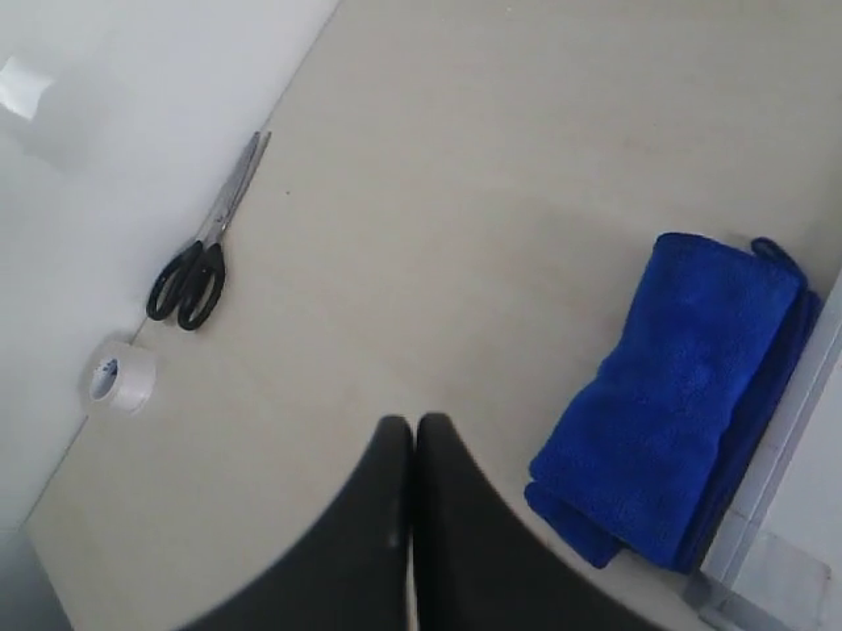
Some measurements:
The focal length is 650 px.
To bring the jaws onto the blue cloth located at <638, 469> vertically in the wrist view, the gripper should travel 10.1 cm down.
The side offset from the fingertips to the blue cloth located at <638, 469> works out to 9.7 cm to the right.
Moving straight along its axis, the tool tip reaches the level of the blue cloth located at <638, 469> after 13.5 cm.
